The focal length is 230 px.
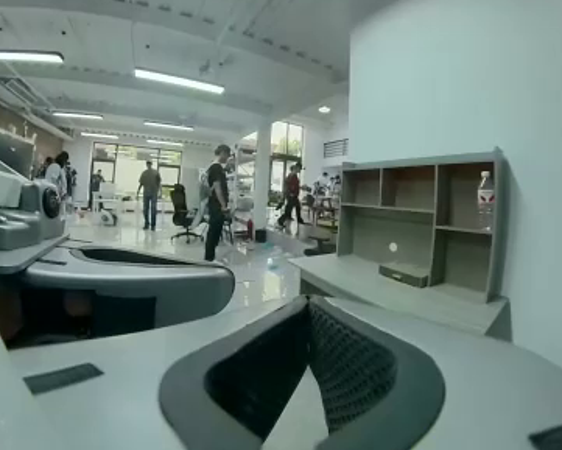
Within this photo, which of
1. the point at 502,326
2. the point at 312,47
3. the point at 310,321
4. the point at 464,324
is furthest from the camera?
the point at 312,47

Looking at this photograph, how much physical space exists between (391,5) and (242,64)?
2350 mm

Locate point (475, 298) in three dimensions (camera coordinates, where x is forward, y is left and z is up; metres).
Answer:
(0.743, -0.750, -0.322)

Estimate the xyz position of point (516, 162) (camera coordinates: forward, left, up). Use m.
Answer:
(0.633, -0.923, 0.210)

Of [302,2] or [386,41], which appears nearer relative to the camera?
[386,41]

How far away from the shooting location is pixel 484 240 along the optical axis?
77.2cm

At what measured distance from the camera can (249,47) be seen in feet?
7.261

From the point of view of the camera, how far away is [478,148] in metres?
0.762

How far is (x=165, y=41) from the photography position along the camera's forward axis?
2238 millimetres

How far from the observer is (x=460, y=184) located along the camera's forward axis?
2.813 ft

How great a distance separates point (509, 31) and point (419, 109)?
0.589 metres

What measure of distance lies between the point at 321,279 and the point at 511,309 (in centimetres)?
84.5

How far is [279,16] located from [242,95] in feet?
7.567

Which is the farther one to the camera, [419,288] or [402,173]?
[402,173]

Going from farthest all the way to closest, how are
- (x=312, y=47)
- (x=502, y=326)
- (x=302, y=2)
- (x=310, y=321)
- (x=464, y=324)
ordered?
(x=312, y=47)
(x=302, y=2)
(x=502, y=326)
(x=464, y=324)
(x=310, y=321)

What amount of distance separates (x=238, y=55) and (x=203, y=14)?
0.810 meters

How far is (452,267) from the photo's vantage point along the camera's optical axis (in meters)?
0.907

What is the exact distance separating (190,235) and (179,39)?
11.800 feet

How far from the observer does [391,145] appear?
1.171 m

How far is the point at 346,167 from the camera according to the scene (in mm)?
1343

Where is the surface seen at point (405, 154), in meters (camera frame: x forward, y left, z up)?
(1.099, -0.662, 0.362)

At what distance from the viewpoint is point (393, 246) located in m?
1.208

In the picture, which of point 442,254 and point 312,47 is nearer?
point 442,254
